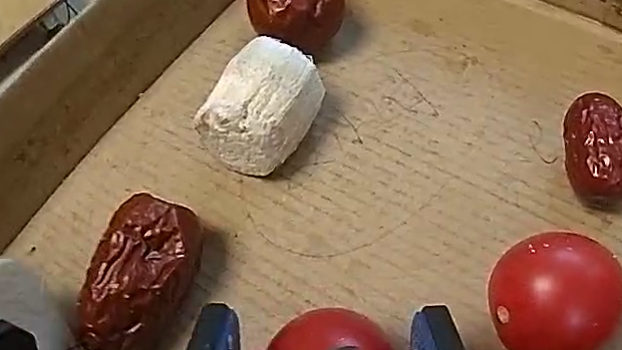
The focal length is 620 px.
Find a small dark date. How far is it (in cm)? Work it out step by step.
Pixel: (144, 262)
Edge pixels: (91, 262), (184, 297)
Size in the image = √((184 − 91)² + (297 − 262)²) = 99 px
True size ≈ 2.4 cm
Distance = focal length × true size ÷ size in the image = 620 × 2.4 ÷ 99 = 15.0 cm
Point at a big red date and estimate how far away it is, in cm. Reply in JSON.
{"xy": [602, 139], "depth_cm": 14.6}
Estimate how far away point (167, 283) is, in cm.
14.2
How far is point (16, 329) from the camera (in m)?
0.117
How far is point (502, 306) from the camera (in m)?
0.125
